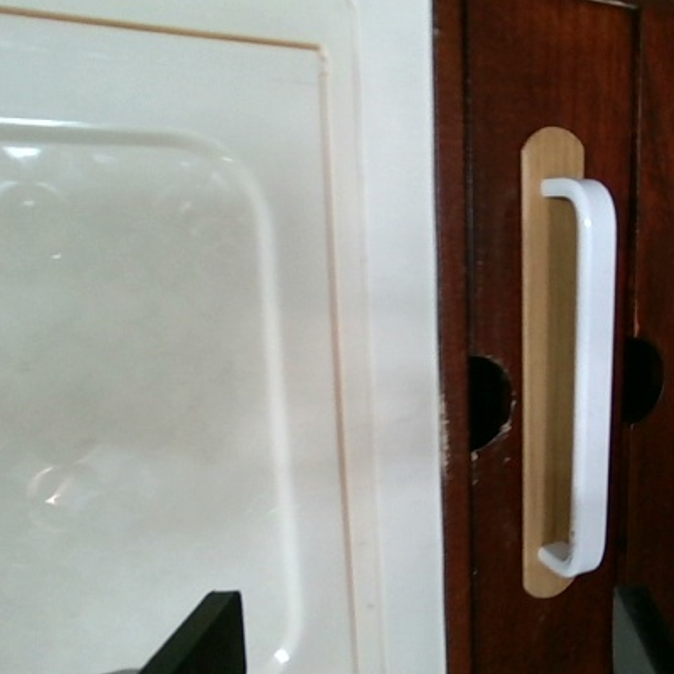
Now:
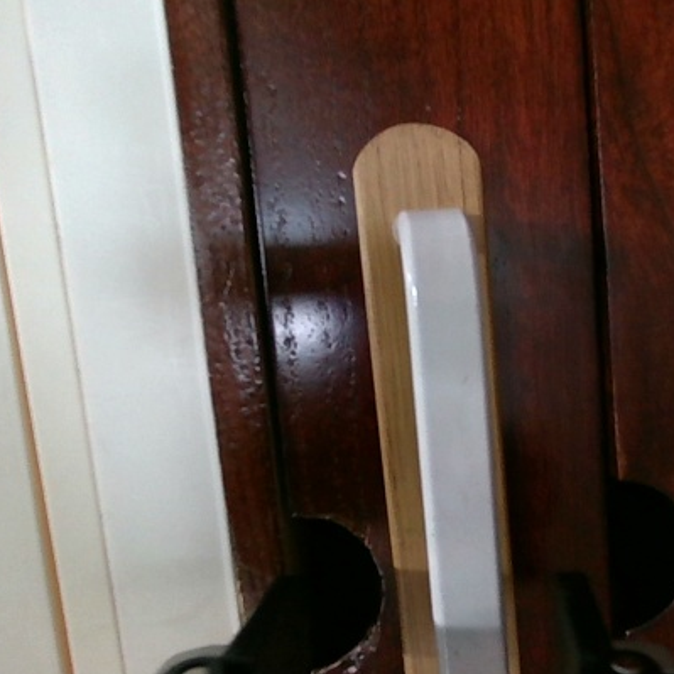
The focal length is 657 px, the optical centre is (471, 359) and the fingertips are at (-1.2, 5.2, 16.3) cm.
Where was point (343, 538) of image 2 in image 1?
[496, 370]
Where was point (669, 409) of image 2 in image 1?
[659, 299]
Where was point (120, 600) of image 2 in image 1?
[374, 406]
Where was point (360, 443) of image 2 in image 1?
[510, 313]
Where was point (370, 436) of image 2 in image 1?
[516, 309]
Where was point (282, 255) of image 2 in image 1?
[481, 197]
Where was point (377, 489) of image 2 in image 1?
[517, 341]
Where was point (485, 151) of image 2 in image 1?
[585, 146]
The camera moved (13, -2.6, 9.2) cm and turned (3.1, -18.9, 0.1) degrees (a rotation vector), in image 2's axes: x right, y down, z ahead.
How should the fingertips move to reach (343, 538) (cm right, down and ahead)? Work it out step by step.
In image 1: (496, 370)
Lens distortion: small
Corrected for the turn = (496, 370) rotated by (-3.1, 18.9, -0.1) degrees = (725, 408)
Shift in x = 725 − 343 = 382 px
Pixels from centre = 725 − 471 = 254 px
Depth = (focal length × move right − pixels from centre × move ahead) / shift = (657 × 13 − 254 × 9.2) / 382 = (8541 − 2336.8) / 382 = 6204.2 / 382 = 16.2 cm
Right of the camera = (x − centre x) × depth / focal length = (343 − 471) × 16.2 / 657 = -3.2 cm
Down from the camera = (y − centre y) × depth / focal length = (538 − 359) × 16.2 / 657 = 4.4 cm
From the fingertips = (right, down, depth) − fingertips = (-3.2, 4.4, 16.2) − (-1.2, 5.2, 16.3) = (-2.0, -0.8, -0.1) cm
Would the fingertips close on that exact spot? yes
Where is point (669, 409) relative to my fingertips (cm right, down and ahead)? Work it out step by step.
In image 1: (659, 299)
Lens distortion: small
Corrected for the turn = (659, 299) rotated by (-3.1, 18.9, -0.1) degrees = (927, 327)
Shift in x = 927 − 669 = 258 px
Pixels from centre = 927 − 471 = 456 px
Depth = (focal length × move right − pixels from centre × move ahead) / shift = (657 × 13 − 456 × 9.2) / 258 = (8541 − 4195.2) / 258 = 4345.8 / 258 = 16.8 cm
Right of the camera = (x − centre x) × depth / focal length = (669 − 471) × 16.8 / 657 = 5.1 cm
Down from the camera = (y − centre y) × depth / focal length = (409 − 359) × 16.8 / 657 = 1.3 cm
From the fingertips = (right, down, depth) − fingertips = (5.1, 1.3, 16.8) − (-1.2, 5.2, 16.3) = (6.3, -3.9, 0.5) cm
Would the fingertips close on that exact spot? no
